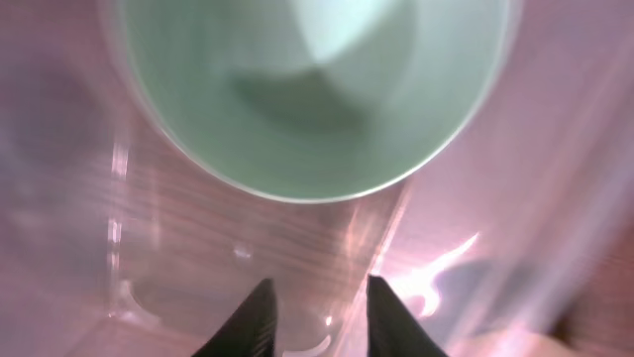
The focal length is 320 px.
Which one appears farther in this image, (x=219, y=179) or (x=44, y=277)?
(x=44, y=277)

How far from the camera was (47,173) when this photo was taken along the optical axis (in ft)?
0.632

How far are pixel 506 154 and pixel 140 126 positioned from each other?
203mm

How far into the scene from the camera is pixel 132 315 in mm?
227

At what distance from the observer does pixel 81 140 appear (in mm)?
184

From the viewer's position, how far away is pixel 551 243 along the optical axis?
0.621 ft

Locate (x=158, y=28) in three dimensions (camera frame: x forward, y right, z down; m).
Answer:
(0.152, -0.074, -0.071)

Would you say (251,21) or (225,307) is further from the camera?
(225,307)

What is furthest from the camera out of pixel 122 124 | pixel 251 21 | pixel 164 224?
pixel 164 224

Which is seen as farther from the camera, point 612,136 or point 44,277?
point 44,277

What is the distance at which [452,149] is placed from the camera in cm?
17.3

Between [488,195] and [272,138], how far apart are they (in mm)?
125

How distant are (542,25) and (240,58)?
147mm

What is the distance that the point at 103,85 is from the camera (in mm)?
173

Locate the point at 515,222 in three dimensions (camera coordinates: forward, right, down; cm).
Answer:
(18.6, 11.7, 2.6)

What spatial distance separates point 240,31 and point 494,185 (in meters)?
0.159

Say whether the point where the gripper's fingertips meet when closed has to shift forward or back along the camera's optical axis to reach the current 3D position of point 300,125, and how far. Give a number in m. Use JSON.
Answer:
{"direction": "forward", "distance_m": 0.074}

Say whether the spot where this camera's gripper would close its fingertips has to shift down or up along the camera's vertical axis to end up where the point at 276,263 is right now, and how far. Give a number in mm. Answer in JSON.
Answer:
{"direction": "down", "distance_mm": 20}

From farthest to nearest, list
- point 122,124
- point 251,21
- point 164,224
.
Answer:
1. point 164,224
2. point 122,124
3. point 251,21

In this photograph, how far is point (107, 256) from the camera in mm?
211

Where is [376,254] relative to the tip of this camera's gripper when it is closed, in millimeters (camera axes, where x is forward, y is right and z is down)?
(103, 39, 13)

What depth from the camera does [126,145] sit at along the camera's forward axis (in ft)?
0.603

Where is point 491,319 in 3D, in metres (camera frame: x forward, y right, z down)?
(0.210, 0.117, 0.094)

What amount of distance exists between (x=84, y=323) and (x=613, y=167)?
353mm

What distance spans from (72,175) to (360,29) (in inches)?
7.32

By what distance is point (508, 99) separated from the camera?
16.3 centimetres

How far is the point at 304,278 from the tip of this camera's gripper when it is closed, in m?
0.116
